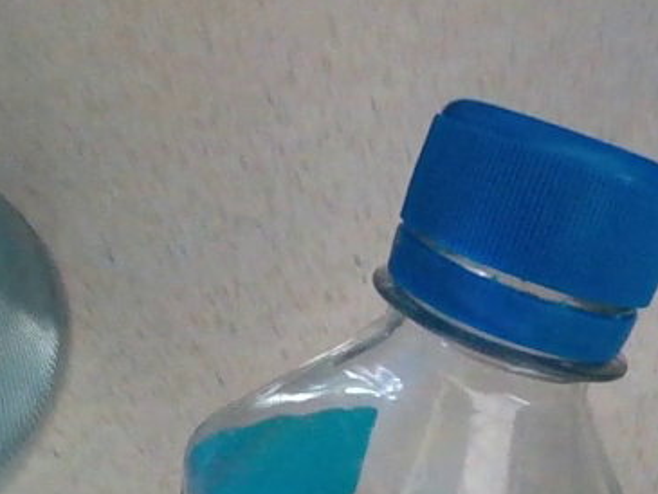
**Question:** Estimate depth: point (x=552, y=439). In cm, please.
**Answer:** 8.4 cm.

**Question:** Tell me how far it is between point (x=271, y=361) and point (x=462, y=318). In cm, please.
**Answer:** 30.3 cm.

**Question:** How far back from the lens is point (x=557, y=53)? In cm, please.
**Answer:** 44.4 cm.

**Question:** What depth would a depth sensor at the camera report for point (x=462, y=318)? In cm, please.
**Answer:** 8.3 cm.

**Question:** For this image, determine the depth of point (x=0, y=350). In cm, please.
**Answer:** 31.8 cm.

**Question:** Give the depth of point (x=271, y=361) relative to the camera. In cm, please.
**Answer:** 37.7 cm.

